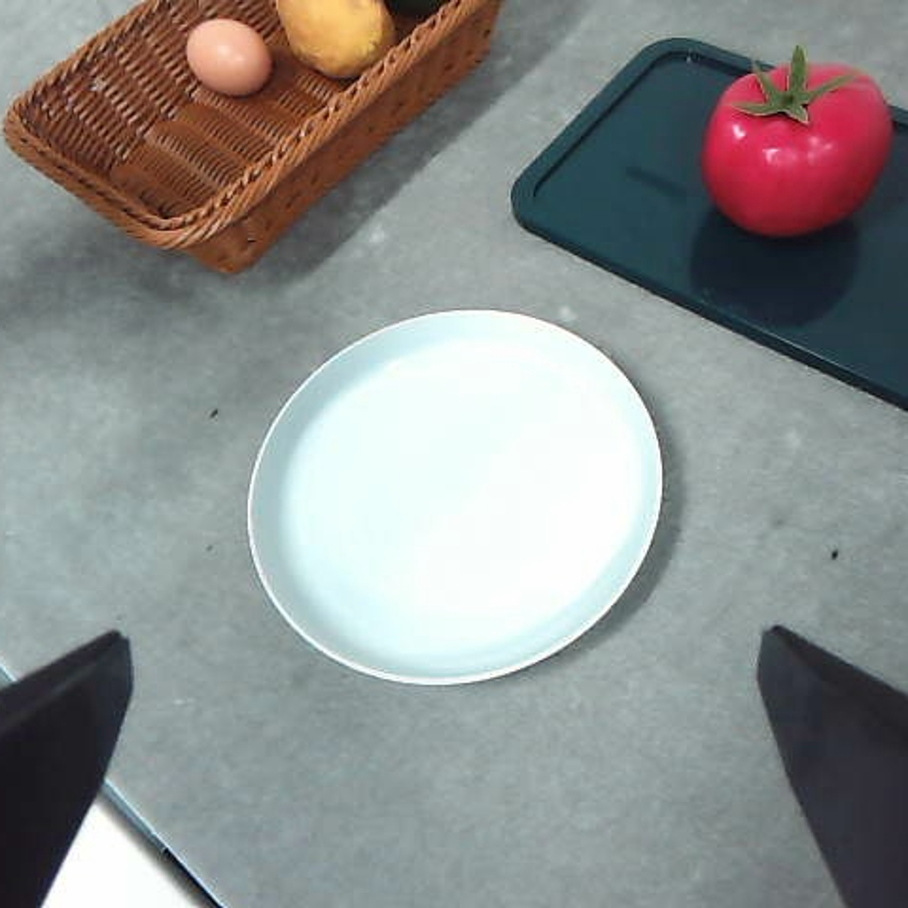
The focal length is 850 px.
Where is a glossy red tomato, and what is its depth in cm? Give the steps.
Position in the image: (793, 150)
Endpoints: (712, 115), (876, 179)
Span in pixels = sqrt((876 - 712)**2 + (179 - 115)**2) = 176 px
Real span ~ 7.8 cm
Distance from the camera = focal length * real span / span in pixels = 850 * 7.8 / 176 = 37.7 cm
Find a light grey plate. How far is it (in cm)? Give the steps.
Position in the image: (458, 492)
Endpoints: (246, 498), (663, 498)
Span in pixels = 663 - 246 = 417 px
Real span ~ 18.5 cm
Distance from the camera = focal length * real span / span in pixels = 850 * 18.5 / 417 = 37.7 cm
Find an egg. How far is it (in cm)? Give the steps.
Position in the image: (231, 53)
Endpoints: (188, 57), (271, 57)
Span in pixels = 271 - 188 = 83 px
Real span ~ 5.0 cm
Distance from the camera = focal length * real span / span in pixels = 850 * 5.0 / 83 = 51.2 cm
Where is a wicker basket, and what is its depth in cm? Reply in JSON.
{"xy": [250, 133], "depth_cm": 53.4}
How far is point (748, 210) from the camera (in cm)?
39.9
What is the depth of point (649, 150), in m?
0.473
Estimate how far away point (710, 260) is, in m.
0.427
